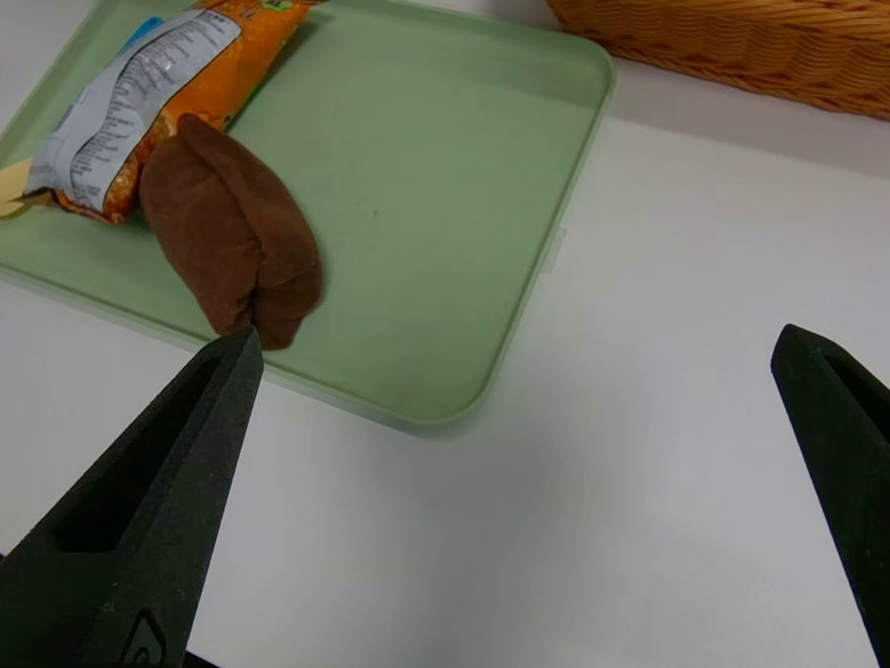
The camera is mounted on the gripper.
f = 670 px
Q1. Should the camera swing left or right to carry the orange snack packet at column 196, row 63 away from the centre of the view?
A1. Right.

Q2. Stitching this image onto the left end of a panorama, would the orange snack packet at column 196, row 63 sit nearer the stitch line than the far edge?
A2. No.

